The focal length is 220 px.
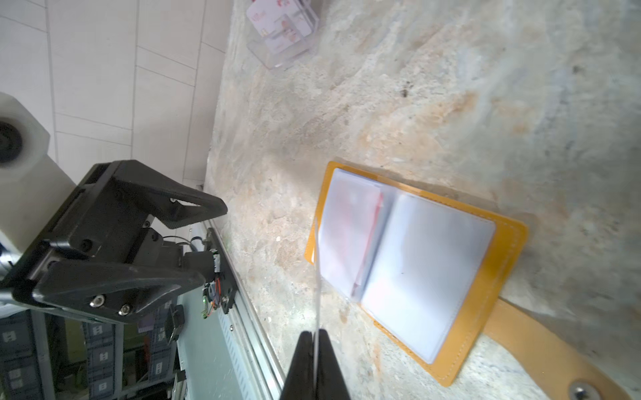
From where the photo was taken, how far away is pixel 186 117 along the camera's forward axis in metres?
0.604

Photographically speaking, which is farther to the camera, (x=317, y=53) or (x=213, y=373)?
(x=213, y=373)

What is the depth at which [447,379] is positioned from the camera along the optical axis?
0.140 meters

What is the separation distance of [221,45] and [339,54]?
49.3 centimetres

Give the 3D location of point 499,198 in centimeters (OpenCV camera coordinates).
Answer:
(10.8, -0.9, 12.7)

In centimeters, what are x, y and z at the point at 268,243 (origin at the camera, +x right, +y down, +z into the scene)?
(-6.1, 3.9, 33.5)

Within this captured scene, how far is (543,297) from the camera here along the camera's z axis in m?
0.113

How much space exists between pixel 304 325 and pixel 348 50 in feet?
0.912

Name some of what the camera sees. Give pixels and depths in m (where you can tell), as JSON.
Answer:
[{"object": "red credit card", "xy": [350, 235], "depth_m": 0.190}, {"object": "clear tiered stand", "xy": [282, 27]}]

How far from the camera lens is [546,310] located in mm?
112

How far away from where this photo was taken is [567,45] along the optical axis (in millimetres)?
110

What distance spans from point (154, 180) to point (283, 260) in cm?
17.6

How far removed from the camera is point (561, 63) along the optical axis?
0.364 feet

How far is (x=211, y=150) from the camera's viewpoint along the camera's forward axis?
1.943 ft

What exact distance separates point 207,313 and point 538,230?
51.5 centimetres

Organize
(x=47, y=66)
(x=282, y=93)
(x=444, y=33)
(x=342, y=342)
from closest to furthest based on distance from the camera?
(x=444, y=33) → (x=342, y=342) → (x=282, y=93) → (x=47, y=66)

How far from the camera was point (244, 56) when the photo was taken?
437 millimetres

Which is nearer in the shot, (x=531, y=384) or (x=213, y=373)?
(x=531, y=384)
